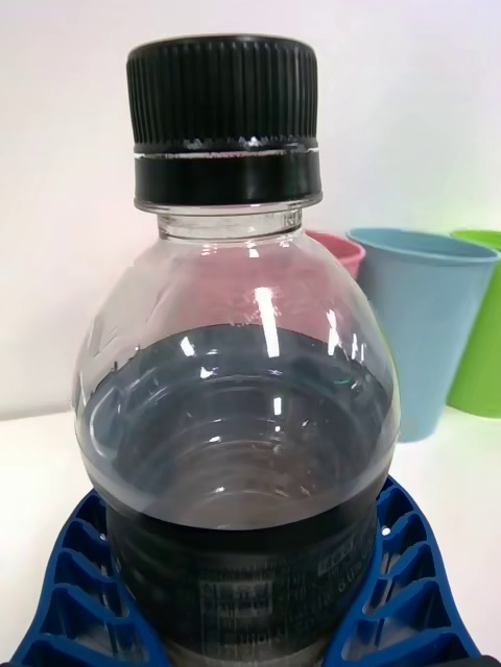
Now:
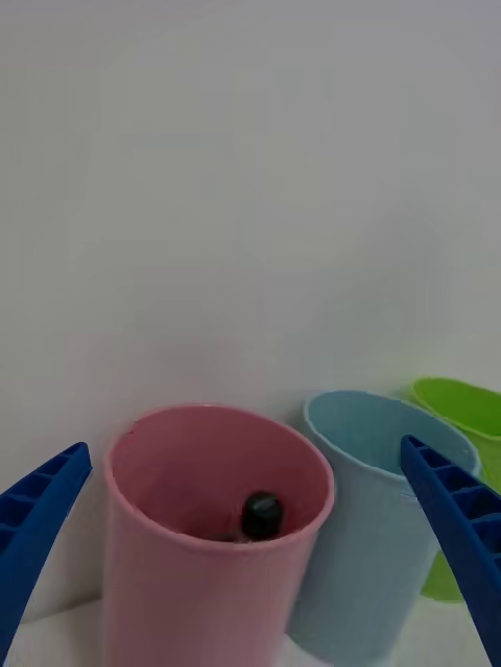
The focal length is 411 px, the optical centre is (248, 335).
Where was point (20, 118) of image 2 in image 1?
out of view
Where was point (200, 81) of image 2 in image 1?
out of view
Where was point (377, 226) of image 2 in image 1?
[412, 67]
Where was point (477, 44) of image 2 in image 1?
out of view
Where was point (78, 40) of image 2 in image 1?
out of view
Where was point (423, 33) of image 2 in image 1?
out of view
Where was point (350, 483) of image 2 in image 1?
[382, 270]
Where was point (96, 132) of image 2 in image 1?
out of view
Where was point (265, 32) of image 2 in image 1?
out of view
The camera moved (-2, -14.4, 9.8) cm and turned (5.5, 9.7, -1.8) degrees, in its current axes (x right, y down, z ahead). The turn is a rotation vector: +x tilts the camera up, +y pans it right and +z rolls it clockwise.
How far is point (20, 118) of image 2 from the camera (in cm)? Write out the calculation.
In image 1: out of view, so can't triangulate
Estimated depth ≈ 25.9 cm
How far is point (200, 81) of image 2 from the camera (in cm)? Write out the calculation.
In image 1: out of view, so can't triangulate
Estimated depth ≈ 29.8 cm
